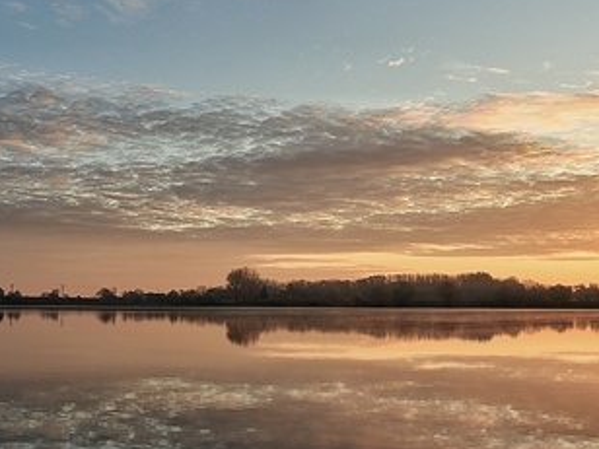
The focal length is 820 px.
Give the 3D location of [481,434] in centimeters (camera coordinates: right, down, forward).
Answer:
(338, 397, 1622)

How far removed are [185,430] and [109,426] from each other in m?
1.52

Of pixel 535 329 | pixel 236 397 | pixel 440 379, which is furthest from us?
pixel 535 329

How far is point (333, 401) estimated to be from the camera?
1997cm

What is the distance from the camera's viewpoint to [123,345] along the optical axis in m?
39.4

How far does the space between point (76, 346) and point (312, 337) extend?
602 inches

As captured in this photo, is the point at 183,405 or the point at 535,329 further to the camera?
the point at 535,329

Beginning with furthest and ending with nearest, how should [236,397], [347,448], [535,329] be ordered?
[535,329], [236,397], [347,448]

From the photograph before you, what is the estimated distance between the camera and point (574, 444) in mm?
15519

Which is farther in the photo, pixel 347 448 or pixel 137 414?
pixel 137 414

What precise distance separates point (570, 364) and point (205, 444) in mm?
21316

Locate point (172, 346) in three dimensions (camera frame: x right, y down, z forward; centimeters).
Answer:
(-606, 581, 3864)

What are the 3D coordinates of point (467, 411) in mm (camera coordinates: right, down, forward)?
(3716, 4193, 19232)

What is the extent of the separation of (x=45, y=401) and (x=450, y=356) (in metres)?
20.3

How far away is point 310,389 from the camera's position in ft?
73.5

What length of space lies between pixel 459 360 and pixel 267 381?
11.5 meters

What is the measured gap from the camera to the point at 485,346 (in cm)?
4169

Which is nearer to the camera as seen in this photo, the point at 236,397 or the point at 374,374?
the point at 236,397

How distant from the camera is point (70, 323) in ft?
214

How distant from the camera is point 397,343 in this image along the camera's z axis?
1719 inches

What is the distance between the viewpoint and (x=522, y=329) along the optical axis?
62.3 metres

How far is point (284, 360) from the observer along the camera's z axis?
31.6 meters

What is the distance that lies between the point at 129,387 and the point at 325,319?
57150mm
